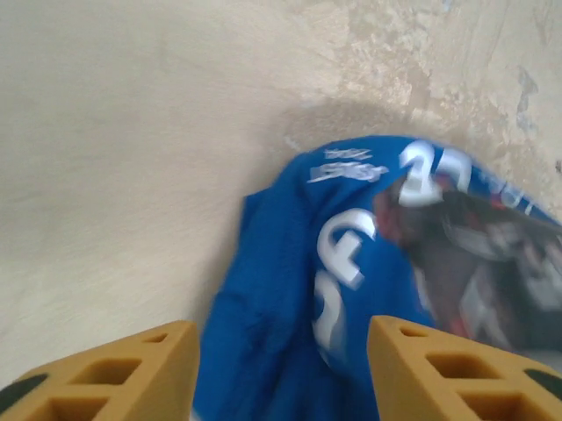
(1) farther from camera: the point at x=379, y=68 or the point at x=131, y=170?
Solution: point at x=379, y=68
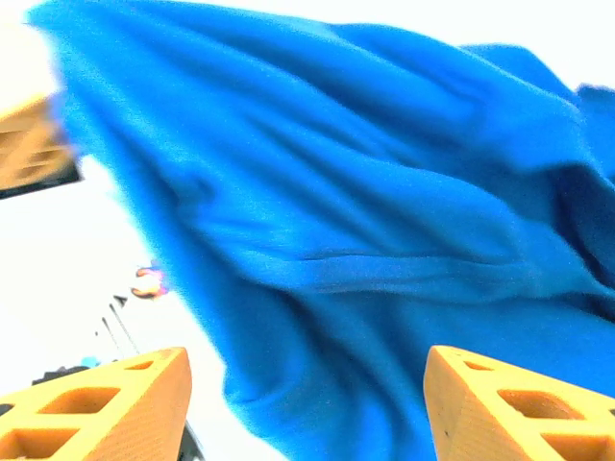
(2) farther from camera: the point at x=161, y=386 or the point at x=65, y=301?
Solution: point at x=65, y=301
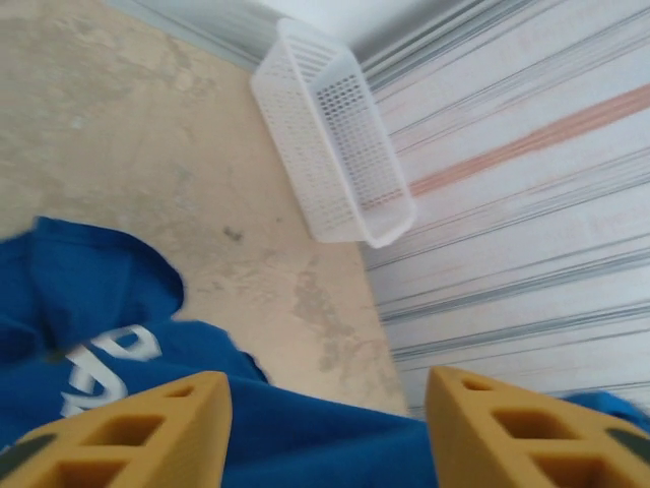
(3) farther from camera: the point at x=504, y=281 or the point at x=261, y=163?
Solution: point at x=504, y=281
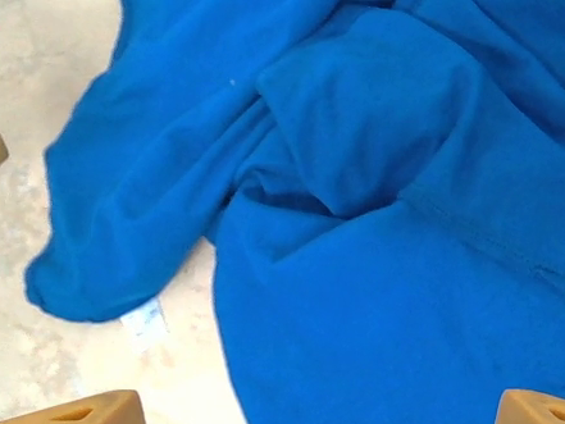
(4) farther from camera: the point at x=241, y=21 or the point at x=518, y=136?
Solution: point at x=241, y=21
